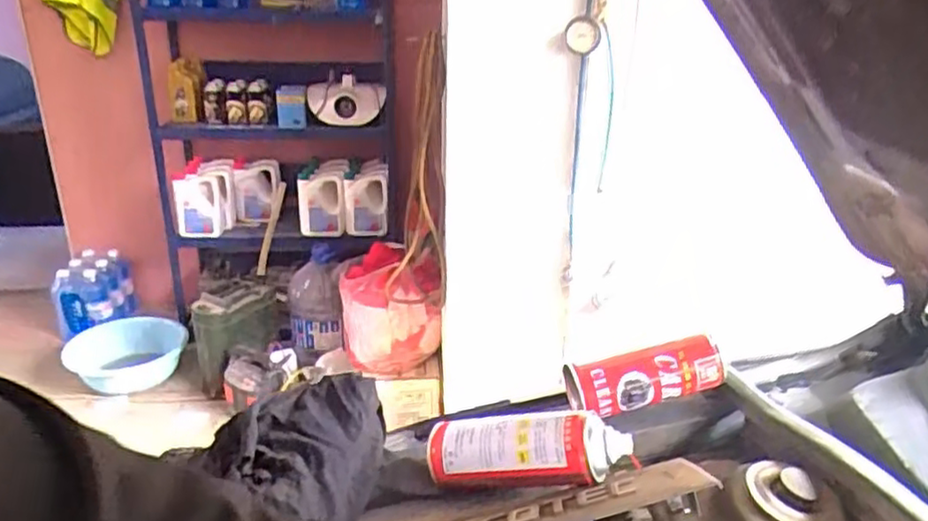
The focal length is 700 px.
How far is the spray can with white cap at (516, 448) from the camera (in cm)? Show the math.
Opposite edges: (425, 452), (633, 445)
True size ≈ 19.5 cm
Apparent size = √((633 - 425)² + (452 - 445)²) = 208 px
Depth = focal length · true size / apparent size = 700 · 19.5 / 208 = 65.6 cm
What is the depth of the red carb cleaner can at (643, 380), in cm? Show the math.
Opposite edges: (566, 395), (721, 360)
True size ≈ 16.8 cm
Apparent size = √((721 - 566)² + (395 - 360)²) = 159 px
Depth = focal length · true size / apparent size = 700 · 16.8 / 159 = 74.0 cm
